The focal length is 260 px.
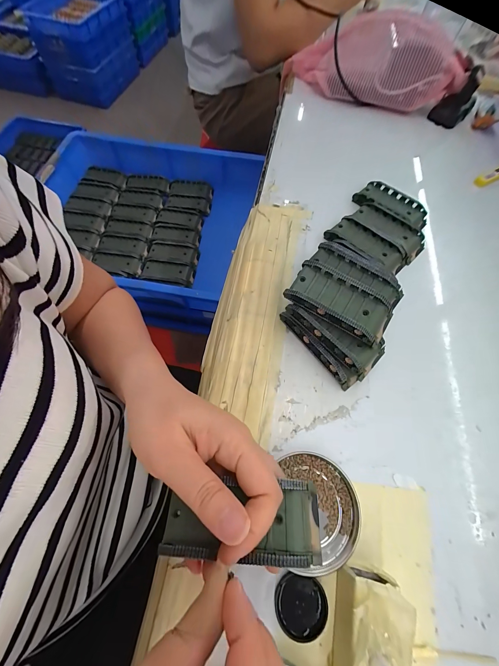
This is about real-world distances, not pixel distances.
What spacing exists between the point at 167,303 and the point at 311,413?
0.34 meters

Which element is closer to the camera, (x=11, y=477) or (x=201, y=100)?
(x=11, y=477)

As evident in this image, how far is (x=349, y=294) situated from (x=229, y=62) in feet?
2.63

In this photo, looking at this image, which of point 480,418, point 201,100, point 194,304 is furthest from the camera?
point 201,100

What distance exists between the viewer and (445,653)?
179 millimetres

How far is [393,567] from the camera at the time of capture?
0.20 meters

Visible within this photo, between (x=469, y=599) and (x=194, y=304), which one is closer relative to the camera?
(x=469, y=599)

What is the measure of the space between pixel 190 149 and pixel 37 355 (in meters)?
0.57

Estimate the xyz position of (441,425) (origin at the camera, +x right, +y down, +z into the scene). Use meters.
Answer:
(0.180, 0.086, 0.246)

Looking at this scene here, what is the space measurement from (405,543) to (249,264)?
0.962ft

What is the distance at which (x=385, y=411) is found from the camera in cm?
25.1

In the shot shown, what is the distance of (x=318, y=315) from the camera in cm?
25.1

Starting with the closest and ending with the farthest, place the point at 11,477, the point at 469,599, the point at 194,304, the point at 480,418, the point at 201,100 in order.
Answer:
1. the point at 11,477
2. the point at 469,599
3. the point at 480,418
4. the point at 194,304
5. the point at 201,100

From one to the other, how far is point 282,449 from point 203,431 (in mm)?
99

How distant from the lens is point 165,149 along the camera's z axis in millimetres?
572

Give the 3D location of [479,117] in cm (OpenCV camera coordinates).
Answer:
(40.5, -37.7, 46.9)

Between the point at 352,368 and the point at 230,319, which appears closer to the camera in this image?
the point at 352,368

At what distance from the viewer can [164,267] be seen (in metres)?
0.51

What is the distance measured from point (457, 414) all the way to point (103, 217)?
674mm

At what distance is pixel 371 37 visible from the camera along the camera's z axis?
48.6cm

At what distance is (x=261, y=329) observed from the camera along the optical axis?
0.27 meters

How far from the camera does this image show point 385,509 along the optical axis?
21.5cm

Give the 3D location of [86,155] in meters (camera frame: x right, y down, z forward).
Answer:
(-0.368, -0.400, 0.597)
